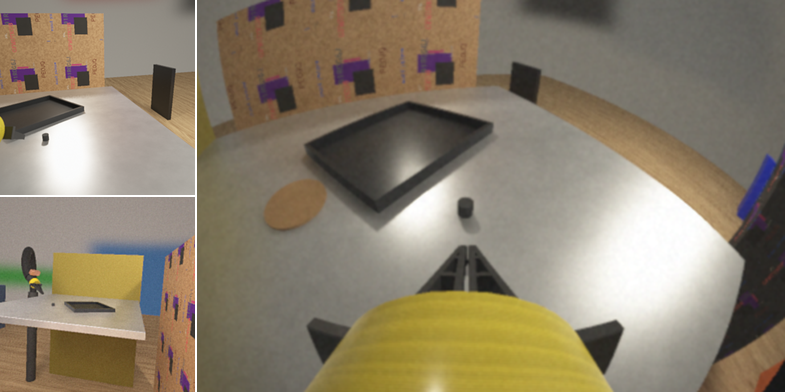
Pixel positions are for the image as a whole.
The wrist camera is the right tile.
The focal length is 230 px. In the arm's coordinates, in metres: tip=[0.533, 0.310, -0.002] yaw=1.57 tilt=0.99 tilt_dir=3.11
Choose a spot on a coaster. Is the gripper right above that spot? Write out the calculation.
Coaster: pixel (295, 204)
Going straight down, the gripper lands at: (464, 292)
Gap right in the picture ≈ -0.221 m
Gap up in the picture ≈ 0.082 m
Picture right, in the arm's axes = (cos(yaw), sin(yaw)) = (cos(1.57), sin(1.57)) = (0.001, 1.000)
Picture up, in the arm's axes = (-sin(yaw), cos(yaw)) = (-1.000, 0.001)
Move = gap right * picture right + gap up * picture up = -0.221 * (0.001, 1.000) + 0.082 * (-1.000, 0.001) = (-0.082, -0.221) m
Target = tip + move = (0.533, 0.310) + (-0.082, -0.221) = (0.451, 0.089) m
Distance to move = sqrt((-0.082)^2 + (-0.221)^2) = 0.236 m
Lined up (within 0.02 m)? 0.236 >= 0.02, so no
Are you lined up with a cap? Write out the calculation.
Cap: pixel (464, 207)
Going straight down, the gripper lands at: (464, 292)
Gap right in the picture ≈ -0.001 m
Gap up in the picture ≈ 0.090 m
Picture right, in the arm's axes = (cos(yaw), sin(yaw)) = (cos(1.57), sin(1.57)) = (0.001, 1.000)
Picture up, in the arm's axes = (-sin(yaw), cos(yaw)) = (-1.000, 0.001)
Move = gap right * picture right + gap up * picture up = -0.001 * (0.001, 1.000) + 0.090 * (-1.000, 0.001) = (-0.090, -0.001) m
Target = tip + move = (0.533, 0.310) + (-0.090, -0.001) = (0.443, 0.309) m
Distance to move = sqrt((-0.090)^2 + (-0.001)^2) = 0.090 m
Lined up (within 0.02 m)? 0.090 >= 0.02, so no
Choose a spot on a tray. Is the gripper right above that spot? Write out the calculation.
Tray: pixel (395, 150)
Going straight down, the gripper lands at: (464, 292)
Gap right in the picture ≈ -0.118 m
Gap up in the picture ≈ 0.227 m
Picture right, in the arm's axes = (cos(yaw), sin(yaw)) = (cos(1.57), sin(1.57)) = (0.001, 1.000)
Picture up, in the arm's axes = (-sin(yaw), cos(yaw)) = (-1.000, 0.001)
Move = gap right * picture right + gap up * picture up = -0.118 * (0.001, 1.000) + 0.227 * (-1.000, 0.001) = (-0.227, -0.118) m
Target = tip + move = (0.533, 0.310) + (-0.227, -0.118) = (0.306, 0.192) m
Distance to move = sqrt((-0.227)^2 + (-0.118)^2) = 0.256 m
Lined up (within 0.02 m)? 0.256 >= 0.02, so no
